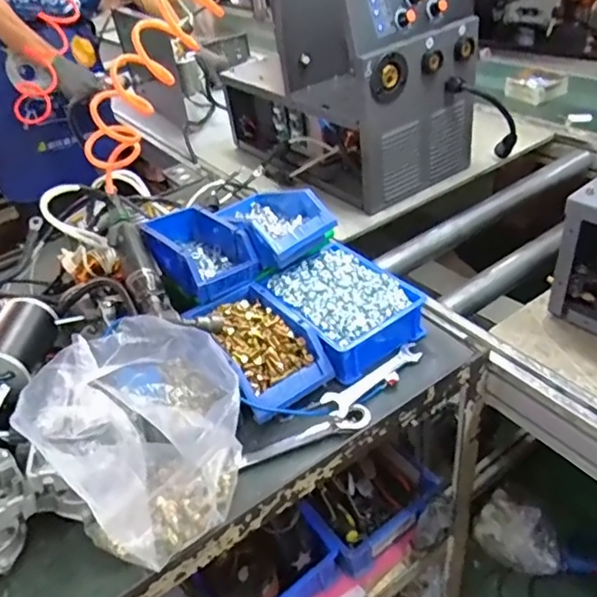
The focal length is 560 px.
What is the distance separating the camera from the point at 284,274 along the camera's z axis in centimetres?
79.5

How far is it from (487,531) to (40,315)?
1.04 metres

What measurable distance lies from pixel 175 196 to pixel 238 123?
10.06 inches

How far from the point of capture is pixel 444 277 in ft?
4.15

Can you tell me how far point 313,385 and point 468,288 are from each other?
0.33m

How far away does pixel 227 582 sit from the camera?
2.691 ft

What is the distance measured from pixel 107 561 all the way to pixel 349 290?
0.42 meters

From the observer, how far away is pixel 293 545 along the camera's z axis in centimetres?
81.4

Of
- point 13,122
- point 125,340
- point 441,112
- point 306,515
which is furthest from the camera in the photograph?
point 13,122

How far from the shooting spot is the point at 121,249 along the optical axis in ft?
2.47

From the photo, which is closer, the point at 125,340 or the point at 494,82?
the point at 125,340

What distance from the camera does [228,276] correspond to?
75.1 centimetres

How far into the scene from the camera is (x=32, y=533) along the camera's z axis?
58.2cm

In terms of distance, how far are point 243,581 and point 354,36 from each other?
846 millimetres

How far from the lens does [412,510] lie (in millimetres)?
942

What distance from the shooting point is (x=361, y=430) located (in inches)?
25.21

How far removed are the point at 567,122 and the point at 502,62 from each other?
45.2 centimetres

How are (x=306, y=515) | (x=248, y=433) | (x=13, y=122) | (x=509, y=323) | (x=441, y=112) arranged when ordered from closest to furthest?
(x=248, y=433), (x=509, y=323), (x=306, y=515), (x=441, y=112), (x=13, y=122)

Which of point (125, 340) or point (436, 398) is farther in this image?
point (436, 398)

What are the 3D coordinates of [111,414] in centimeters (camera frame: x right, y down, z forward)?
(-18.7, 11.6, 56.2)

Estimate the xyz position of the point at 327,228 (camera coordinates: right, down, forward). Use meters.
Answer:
(0.041, -0.100, 0.795)

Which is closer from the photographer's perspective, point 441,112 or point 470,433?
point 470,433

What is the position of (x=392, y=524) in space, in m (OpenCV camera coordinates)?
(0.154, 0.371, 0.922)
